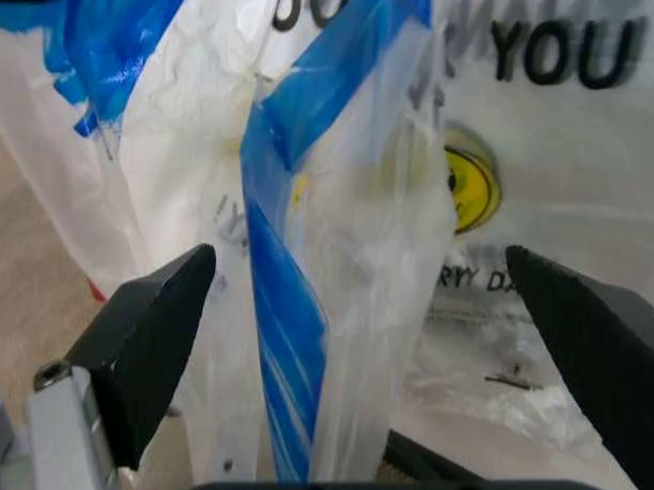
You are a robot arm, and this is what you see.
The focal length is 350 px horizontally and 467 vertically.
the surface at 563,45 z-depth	8.7in
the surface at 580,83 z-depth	8.8in
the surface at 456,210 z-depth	11.6in
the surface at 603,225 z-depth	9.7in
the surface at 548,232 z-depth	10.5in
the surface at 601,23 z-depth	8.2in
